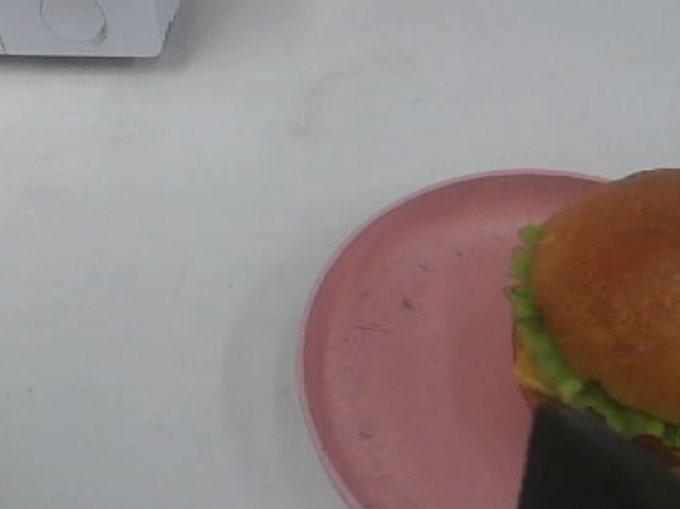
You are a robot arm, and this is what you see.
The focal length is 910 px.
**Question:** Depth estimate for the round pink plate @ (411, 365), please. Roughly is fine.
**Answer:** 41 centimeters

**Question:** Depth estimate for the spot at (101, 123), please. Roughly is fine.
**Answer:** 50 centimeters

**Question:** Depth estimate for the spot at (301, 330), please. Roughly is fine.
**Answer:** 39 centimeters

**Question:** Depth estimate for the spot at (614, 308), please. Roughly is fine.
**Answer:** 33 centimeters

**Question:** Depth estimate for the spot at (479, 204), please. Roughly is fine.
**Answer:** 44 centimeters

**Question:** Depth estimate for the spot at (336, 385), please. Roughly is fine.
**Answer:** 40 centimeters

